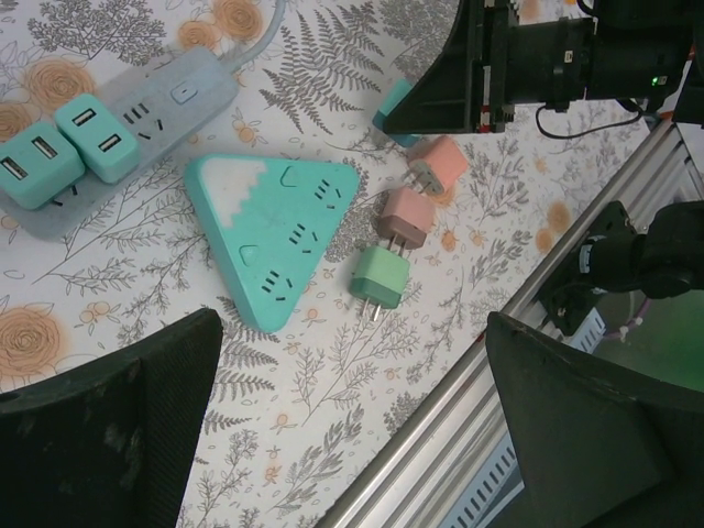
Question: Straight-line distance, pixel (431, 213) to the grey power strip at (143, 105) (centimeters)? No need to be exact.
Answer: 25 centimeters.

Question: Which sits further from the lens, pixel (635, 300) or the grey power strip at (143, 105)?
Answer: Pixel (635, 300).

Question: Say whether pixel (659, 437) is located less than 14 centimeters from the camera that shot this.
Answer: Yep.

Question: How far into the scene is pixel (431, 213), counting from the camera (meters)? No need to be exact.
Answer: 0.40 meters.

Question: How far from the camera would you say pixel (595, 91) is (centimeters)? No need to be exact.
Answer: 30 centimeters.

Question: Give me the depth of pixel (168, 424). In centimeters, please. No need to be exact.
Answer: 11 centimeters.

